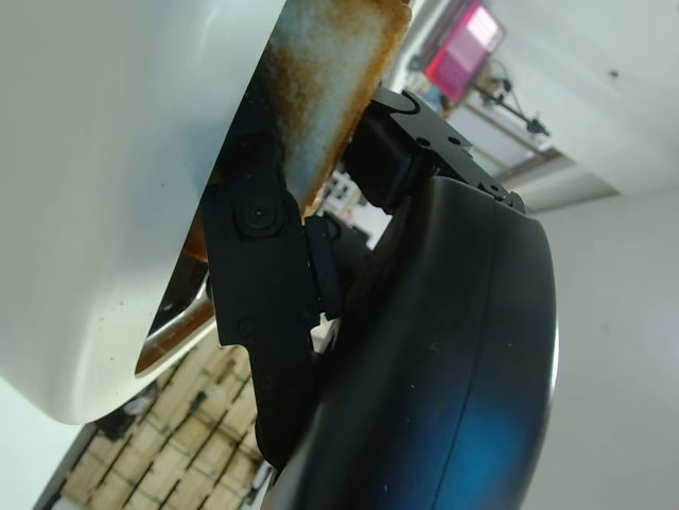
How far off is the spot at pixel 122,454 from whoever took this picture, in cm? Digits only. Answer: 258
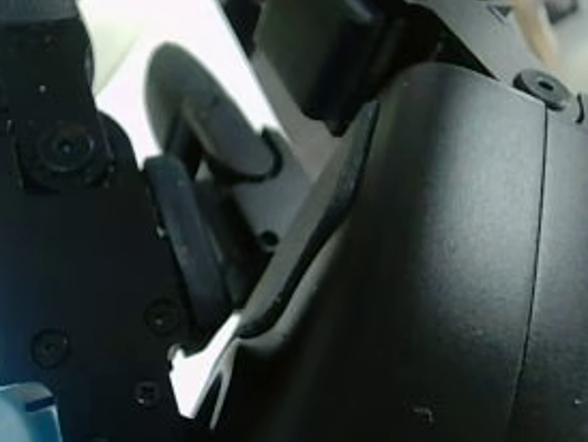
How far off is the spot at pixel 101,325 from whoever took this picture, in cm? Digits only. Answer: 7
